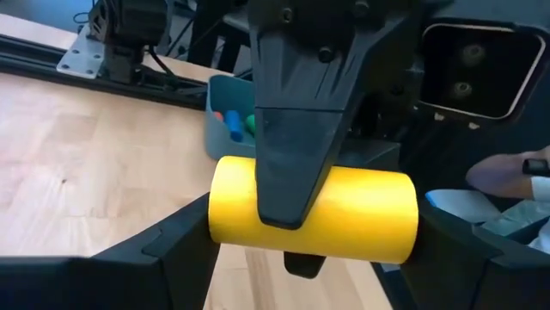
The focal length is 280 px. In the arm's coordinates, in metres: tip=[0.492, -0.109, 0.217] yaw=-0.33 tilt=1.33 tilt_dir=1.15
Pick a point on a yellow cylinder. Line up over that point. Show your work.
Yellow cylinder: pixel (314, 213)
Spot straight below the gripper: (303, 206)
Offset right in the image ≈ -0.005 m (measured parallel to the ground, though from here the point appears right of the landing spot)
Offset up in the image ≈ -0.022 m
Image right, in the arm's axes = (cos(yaw), sin(yaw)) = (cos(-0.33), sin(-0.33)) = (0.946, -0.324)
Image up, in the arm's axes = (-sin(yaw), cos(yaw)) = (0.324, 0.946)
Move = offset right · image right + offset up · image up = -0.005 · (0.946, -0.324) + (-0.022) · (0.324, 0.946) = (-0.012, -0.019) m
New position = tip + move = (0.492, -0.109) + (-0.012, -0.019) = (0.480, -0.128) m
Length of the move = √((-0.012)² + (-0.019)²) = 0.022 m
Lined up before the move (within 0.02 m)? 0.022 ≥ 0.02, so no
